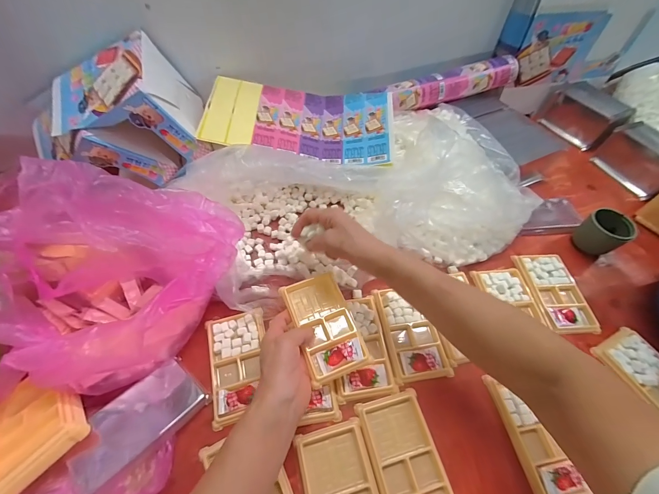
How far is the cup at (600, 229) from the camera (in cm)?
50.9
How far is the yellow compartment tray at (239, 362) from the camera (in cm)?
39.0
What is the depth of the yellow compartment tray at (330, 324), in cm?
38.9
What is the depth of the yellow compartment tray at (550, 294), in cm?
46.7
